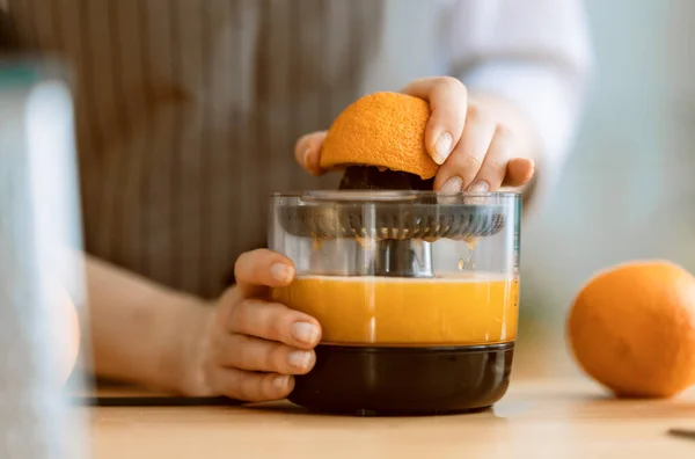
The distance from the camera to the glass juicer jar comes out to 82.1 cm.
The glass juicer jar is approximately 14.4 cm in width.
